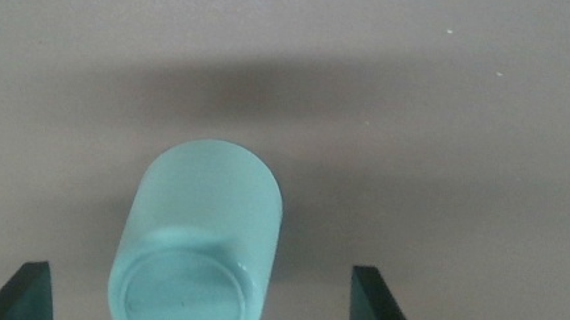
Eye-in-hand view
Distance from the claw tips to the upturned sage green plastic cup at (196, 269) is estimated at 1.3 cm.
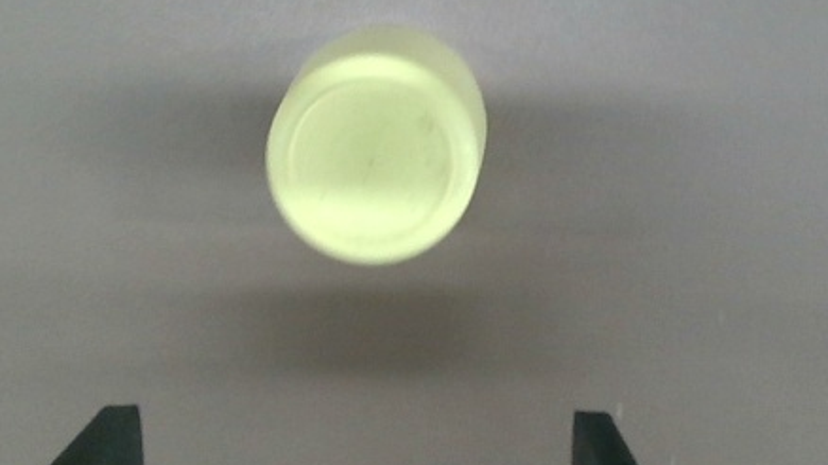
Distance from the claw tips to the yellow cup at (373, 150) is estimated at 6.8 cm.
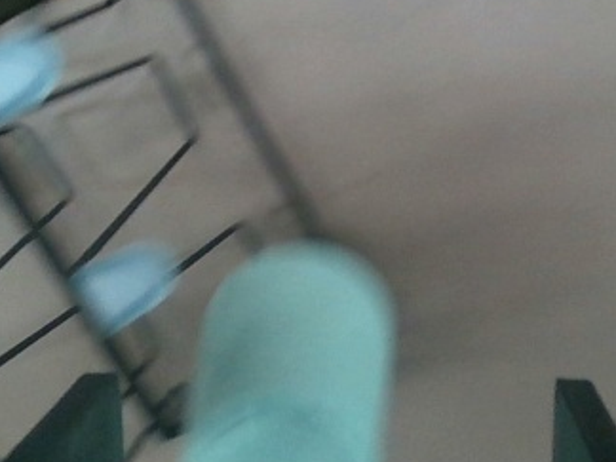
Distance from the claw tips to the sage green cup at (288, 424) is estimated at 7.8 cm.
